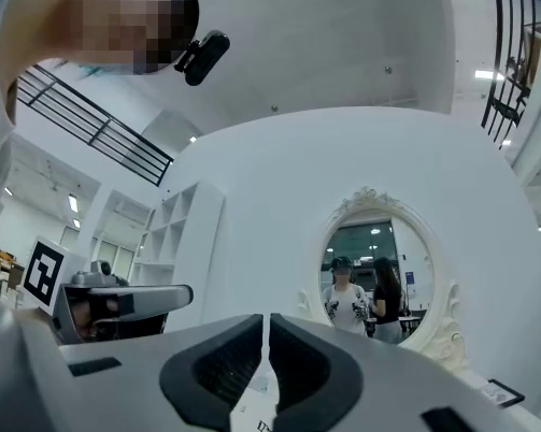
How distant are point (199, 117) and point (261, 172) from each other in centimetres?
431.5

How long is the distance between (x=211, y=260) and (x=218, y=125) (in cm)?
472.5

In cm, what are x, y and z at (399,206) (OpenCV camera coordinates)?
(52.0, -4.9, 55.7)

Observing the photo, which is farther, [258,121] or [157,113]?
[157,113]

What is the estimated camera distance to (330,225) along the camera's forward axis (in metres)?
0.687

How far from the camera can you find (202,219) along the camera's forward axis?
1081mm

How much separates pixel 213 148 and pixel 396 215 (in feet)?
6.744

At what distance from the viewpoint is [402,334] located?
1.288 feet

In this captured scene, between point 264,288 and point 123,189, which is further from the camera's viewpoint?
point 123,189

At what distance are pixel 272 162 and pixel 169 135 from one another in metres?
4.243

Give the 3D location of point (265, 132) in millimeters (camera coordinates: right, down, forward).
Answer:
(-50, -778, 1450)

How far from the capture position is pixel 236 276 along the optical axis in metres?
0.886

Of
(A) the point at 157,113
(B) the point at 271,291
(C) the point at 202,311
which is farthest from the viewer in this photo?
(A) the point at 157,113

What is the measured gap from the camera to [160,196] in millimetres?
2558

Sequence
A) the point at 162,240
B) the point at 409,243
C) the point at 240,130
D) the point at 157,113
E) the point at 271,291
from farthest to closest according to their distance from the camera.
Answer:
1. the point at 157,113
2. the point at 240,130
3. the point at 162,240
4. the point at 271,291
5. the point at 409,243

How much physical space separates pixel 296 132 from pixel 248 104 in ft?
12.659

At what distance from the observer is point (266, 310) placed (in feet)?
2.285

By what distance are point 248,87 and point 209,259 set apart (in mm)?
4537

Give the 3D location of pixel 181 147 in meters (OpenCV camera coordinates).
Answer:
(-2.474, -1.955, 4.118)

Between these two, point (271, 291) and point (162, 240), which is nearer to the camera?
point (271, 291)

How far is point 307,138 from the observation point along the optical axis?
3.578 ft

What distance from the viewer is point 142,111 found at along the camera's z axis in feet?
9.991

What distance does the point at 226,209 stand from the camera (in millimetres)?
1217
